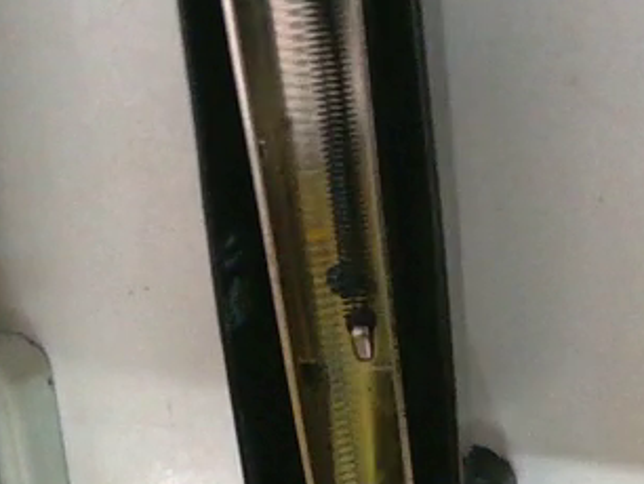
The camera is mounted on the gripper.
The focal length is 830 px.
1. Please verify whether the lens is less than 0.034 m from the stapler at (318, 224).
No.
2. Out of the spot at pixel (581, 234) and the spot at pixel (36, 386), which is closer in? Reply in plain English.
In the depth comparison of the spot at pixel (581, 234) and the spot at pixel (36, 386), the closer one is the spot at pixel (581, 234).
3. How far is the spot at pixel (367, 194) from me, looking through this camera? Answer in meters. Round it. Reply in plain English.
The distance from the camera to the spot at pixel (367, 194) is 0.08 m.
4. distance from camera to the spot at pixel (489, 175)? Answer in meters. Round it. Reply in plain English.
From the look of it, the spot at pixel (489, 175) is 0.10 m from the camera.
